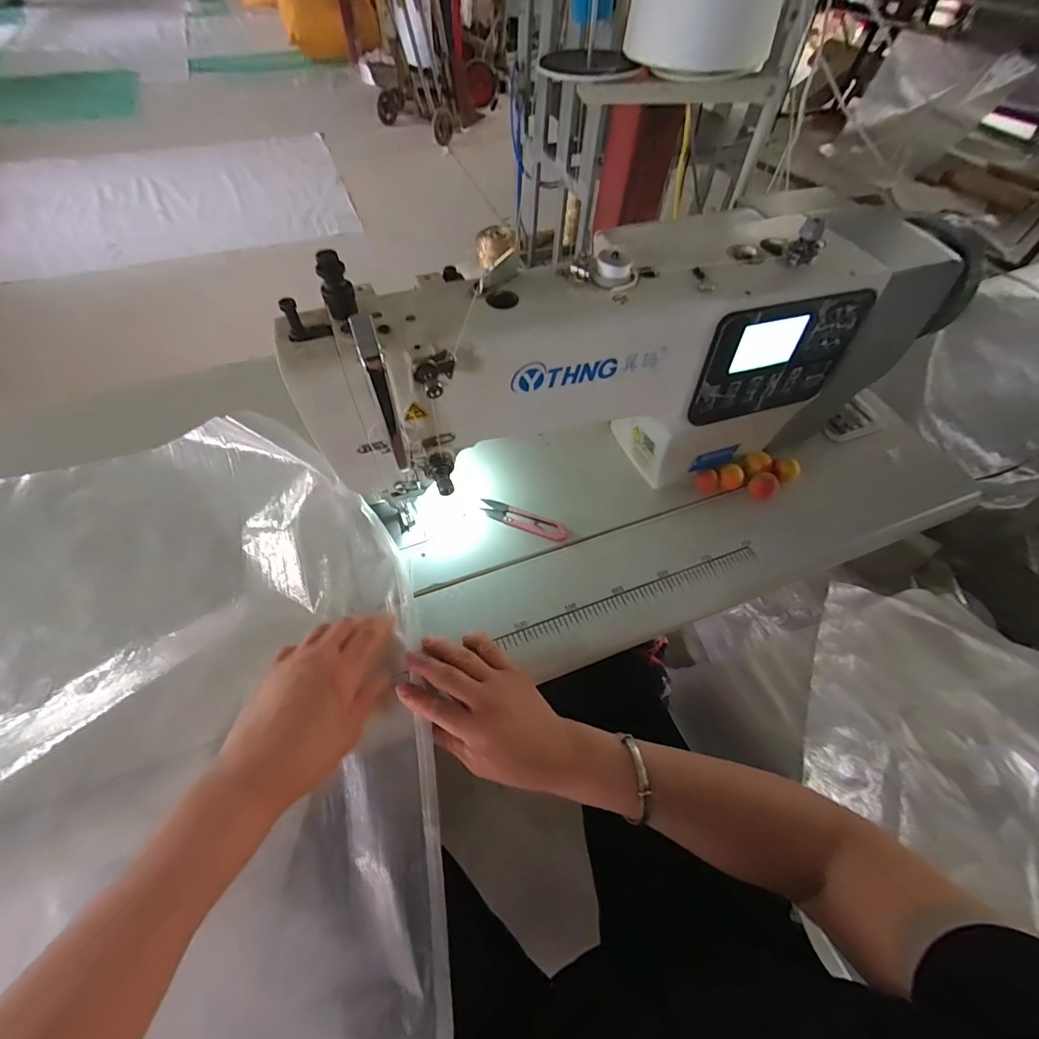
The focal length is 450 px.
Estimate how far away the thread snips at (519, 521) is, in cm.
47.8
